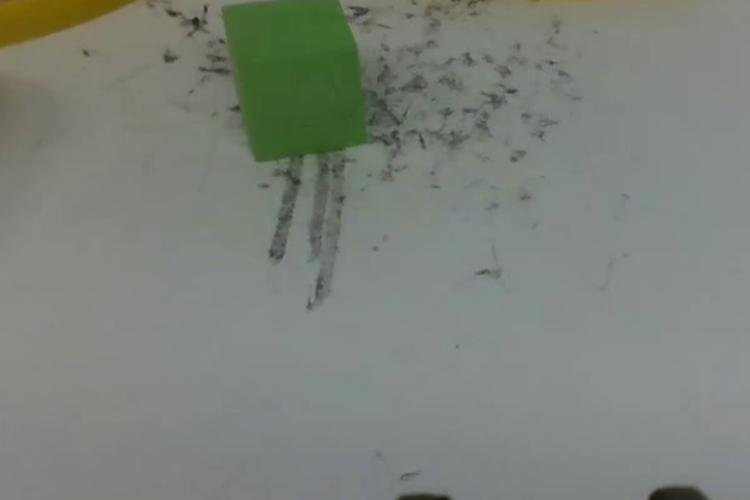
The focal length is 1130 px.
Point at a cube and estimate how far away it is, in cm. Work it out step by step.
Pixel: (288, 36)
Opposite edges: (236, 85), (359, 65)
Span in the image = sqrt((359 - 236)**2 + (85 - 65)**2) = 125 px
True span ~ 3.6 cm
Depth = focal length * true span / span in the image = 1130 * 3.6 / 125 = 32.5 cm
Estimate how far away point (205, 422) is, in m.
0.270
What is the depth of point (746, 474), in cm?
26.3
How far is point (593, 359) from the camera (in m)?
0.288
